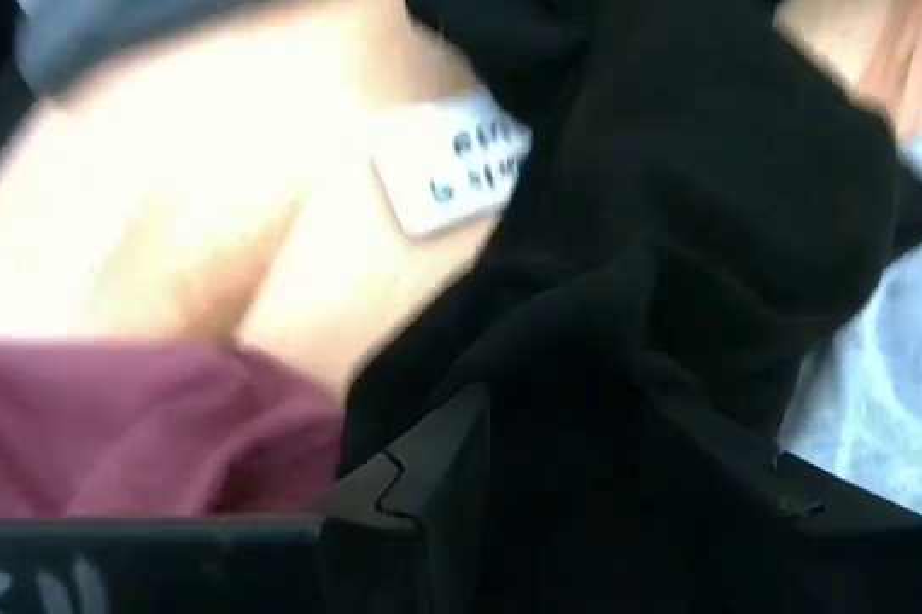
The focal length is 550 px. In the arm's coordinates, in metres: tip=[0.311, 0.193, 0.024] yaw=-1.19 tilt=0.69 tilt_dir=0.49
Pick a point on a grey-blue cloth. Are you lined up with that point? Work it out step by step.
Grey-blue cloth: at (919, 417)
Spot straight below the gripper: (557, 404)
Error right in the image: about 0.080 m
Error up in the image: about -0.001 m
Image right, in the arm's axes = (cos(yaw), sin(yaw)) = (cos(-1.19), sin(-1.19)) = (0.372, -0.928)
Image up, in the arm's axes = (-sin(yaw), cos(yaw)) = (0.928, 0.372)
Move = error right * image right + error up * image up = 0.080 * (0.372, -0.928) + (-0.001) * (0.928, 0.372) = (0.029, -0.075) m
Target = tip + move = (0.311, 0.193) + (0.029, -0.075) = (0.340, 0.118) m
Distance to move = sqrt(0.029^2 + (-0.075)^2) = 0.080 m
Lined up (within 0.02 m)? 0.080 >= 0.02, so no
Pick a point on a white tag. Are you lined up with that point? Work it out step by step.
White tag: at (453, 144)
Spot straight below the gripper: (557, 404)
Error right in the image: about -0.025 m
Error up in the image: about 0.075 m
Image right, in the arm's axes = (cos(yaw), sin(yaw)) = (cos(-1.19), sin(-1.19)) = (0.372, -0.928)
Image up, in the arm's axes = (-sin(yaw), cos(yaw)) = (0.928, 0.372)
Move = error right * image right + error up * image up = -0.025 * (0.372, -0.928) + 0.075 * (0.928, 0.372) = (0.060, 0.051) m
Target = tip + move = (0.311, 0.193) + (0.060, 0.051) = (0.371, 0.244) m
Distance to move = sqrt(0.060^2 + 0.051^2) = 0.079 m
Lined up (within 0.02 m)? 0.079 >= 0.02, so no
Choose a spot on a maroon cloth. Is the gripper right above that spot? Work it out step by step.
Maroon cloth: at (175, 428)
Spot straight below the gripper: (557, 404)
Error right in the image: about -0.078 m
Error up in the image: about -0.004 m
Image right, in the arm's axes = (cos(yaw), sin(yaw)) = (cos(-1.19), sin(-1.19)) = (0.372, -0.928)
Image up, in the arm's axes = (-sin(yaw), cos(yaw)) = (0.928, 0.372)
Move = error right * image right + error up * image up = -0.078 * (0.372, -0.928) + (-0.004) * (0.928, 0.372) = (-0.033, 0.071) m
Target = tip + move = (0.311, 0.193) + (-0.033, 0.071) = (0.278, 0.264) m
Distance to move = sqrt((-0.033)^2 + 0.071^2) = 0.078 m
Lined up (within 0.02 m)? 0.078 >= 0.02, so no
